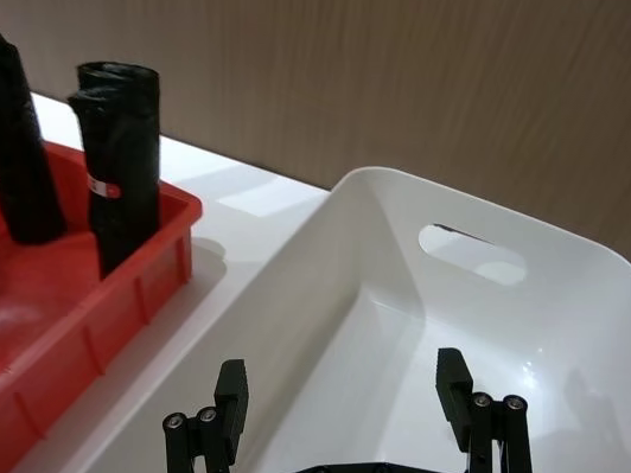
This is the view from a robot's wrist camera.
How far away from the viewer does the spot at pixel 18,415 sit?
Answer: 25.0 centimetres
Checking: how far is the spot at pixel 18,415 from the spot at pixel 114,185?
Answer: 14.1 centimetres
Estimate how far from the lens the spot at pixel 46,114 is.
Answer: 55.0 centimetres
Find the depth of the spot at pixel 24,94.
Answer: 31.9 centimetres
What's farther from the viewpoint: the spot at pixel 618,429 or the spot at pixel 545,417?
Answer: the spot at pixel 545,417
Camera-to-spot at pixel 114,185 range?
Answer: 30.7 centimetres
